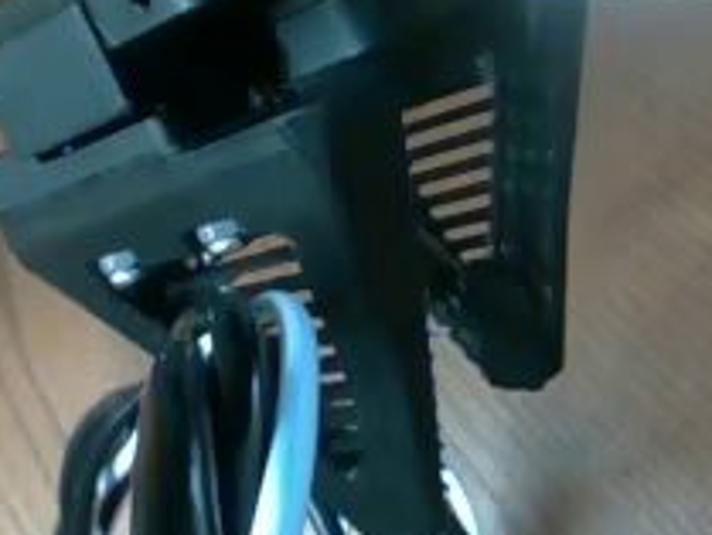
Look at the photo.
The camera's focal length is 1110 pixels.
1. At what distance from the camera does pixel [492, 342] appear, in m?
around 0.206 m
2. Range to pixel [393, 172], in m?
around 0.155 m
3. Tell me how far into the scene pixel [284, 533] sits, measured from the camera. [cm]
around 9.3 cm
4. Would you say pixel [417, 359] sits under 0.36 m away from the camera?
yes
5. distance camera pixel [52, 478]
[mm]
around 399 mm
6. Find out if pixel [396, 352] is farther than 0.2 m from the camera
no
